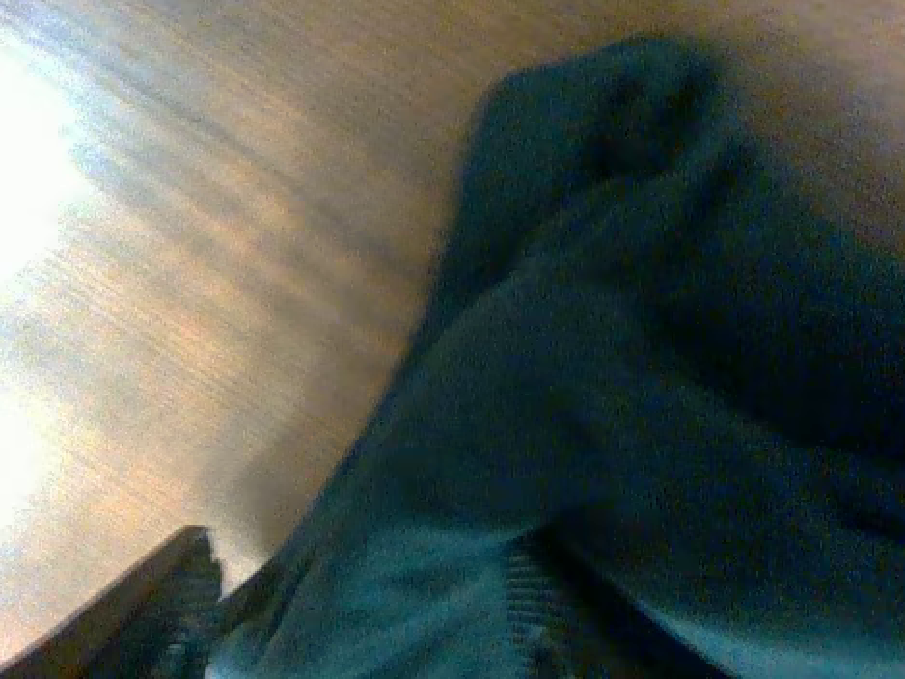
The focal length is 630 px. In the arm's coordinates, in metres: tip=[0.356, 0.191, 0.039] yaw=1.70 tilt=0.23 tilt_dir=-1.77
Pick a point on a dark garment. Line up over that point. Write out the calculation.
Dark garment: at (685, 396)
Spot straight below the gripper: (407, 414)
Offset right in the picture ≈ 0.049 m
Offset up in the picture ≈ 0.020 m
Picture right, in the arm's axes = (cos(yaw), sin(yaw)) = (cos(1.70), sin(1.70)) = (-0.129, 0.992)
Picture up, in the arm's axes = (-sin(yaw), cos(yaw)) = (-0.992, -0.129)
Move = offset right × picture right + offset up × picture up = 0.049 × (-0.129, 0.992) + 0.020 × (-0.992, -0.129) = (-0.026, 0.046) m
Goal = tip + move = (0.356, 0.191) + (-0.026, 0.046) = (0.330, 0.237) m
Length of the move = √((-0.026)² + 0.046²) = 0.053 m
Lined up before moving (within 0.02 m)? 0.053 ≥ 0.02, so no
